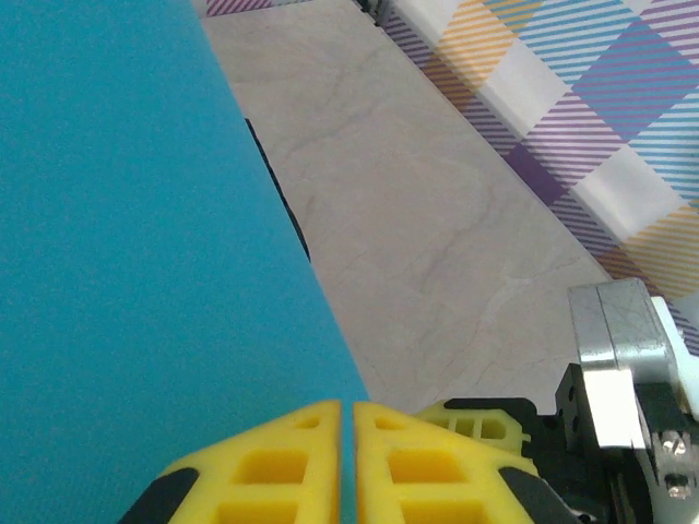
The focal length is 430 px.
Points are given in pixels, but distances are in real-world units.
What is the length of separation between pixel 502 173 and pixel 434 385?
0.276 meters

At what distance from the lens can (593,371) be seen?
4.78 inches

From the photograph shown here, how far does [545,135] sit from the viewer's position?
528 mm

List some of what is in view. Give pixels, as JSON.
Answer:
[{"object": "turquoise shell", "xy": [132, 251]}]

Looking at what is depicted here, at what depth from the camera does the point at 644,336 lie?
12.0cm

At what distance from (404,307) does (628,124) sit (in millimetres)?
329

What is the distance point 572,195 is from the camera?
0.535m

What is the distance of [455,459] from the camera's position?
67 mm

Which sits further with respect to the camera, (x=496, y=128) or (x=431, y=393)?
(x=496, y=128)

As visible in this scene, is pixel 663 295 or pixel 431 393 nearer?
pixel 431 393

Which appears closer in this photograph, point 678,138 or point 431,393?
point 431,393

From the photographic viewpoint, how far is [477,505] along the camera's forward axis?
0.057 metres

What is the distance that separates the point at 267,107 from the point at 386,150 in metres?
0.128

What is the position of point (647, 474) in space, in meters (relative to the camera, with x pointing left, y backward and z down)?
(-0.091, -0.128, 0.063)

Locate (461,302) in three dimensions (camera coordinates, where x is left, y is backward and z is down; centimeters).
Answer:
(-10.7, -38.9, 3.6)

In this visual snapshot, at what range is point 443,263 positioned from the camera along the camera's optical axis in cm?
40.3

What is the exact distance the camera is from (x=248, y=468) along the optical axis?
0.228 ft

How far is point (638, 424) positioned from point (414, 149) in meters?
0.386
